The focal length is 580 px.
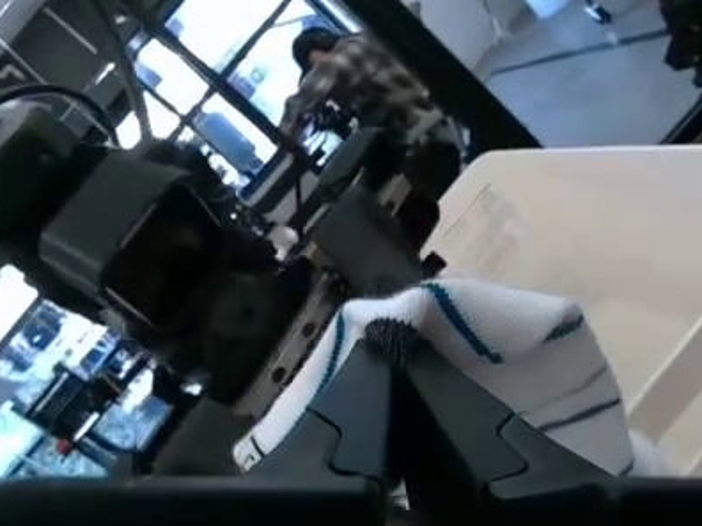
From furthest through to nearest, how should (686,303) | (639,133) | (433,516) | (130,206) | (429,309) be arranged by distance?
(639,133)
(686,303)
(130,206)
(429,309)
(433,516)

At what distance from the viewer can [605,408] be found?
0.12 meters

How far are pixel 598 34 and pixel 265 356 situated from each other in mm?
3578

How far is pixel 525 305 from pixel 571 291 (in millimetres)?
537

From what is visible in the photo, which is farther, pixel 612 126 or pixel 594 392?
pixel 612 126

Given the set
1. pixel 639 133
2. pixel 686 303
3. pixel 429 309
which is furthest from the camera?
pixel 639 133

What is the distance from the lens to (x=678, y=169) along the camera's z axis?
35.3 centimetres

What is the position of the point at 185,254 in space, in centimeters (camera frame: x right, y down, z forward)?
(-5.9, -0.3, 20.4)

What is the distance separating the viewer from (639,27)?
286.2cm

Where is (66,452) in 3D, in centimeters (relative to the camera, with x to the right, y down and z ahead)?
(-187.6, 125.1, 371.6)

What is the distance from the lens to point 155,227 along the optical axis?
7.60 inches

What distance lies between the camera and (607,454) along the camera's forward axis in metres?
0.12

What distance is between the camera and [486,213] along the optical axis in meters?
0.58

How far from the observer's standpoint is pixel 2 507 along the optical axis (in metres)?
0.04

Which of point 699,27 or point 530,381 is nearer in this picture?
point 530,381

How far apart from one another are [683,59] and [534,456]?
74.7 cm

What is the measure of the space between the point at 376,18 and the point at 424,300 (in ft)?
1.67

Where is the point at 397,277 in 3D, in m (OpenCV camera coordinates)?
(0.016, 0.005, 0.202)

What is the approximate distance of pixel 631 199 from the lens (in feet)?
1.39

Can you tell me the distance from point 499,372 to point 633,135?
252.0 centimetres

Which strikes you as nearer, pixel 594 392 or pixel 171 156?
pixel 594 392

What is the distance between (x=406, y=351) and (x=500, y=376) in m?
0.02

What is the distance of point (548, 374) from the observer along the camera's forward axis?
111 millimetres
